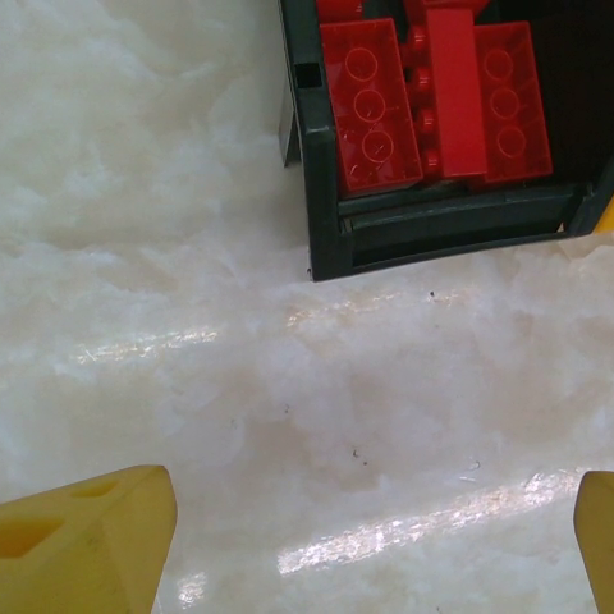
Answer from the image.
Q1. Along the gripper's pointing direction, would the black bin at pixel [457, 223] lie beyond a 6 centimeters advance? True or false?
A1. True.

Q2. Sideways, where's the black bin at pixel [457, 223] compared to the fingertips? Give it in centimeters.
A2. Right by 3.1 centimeters.

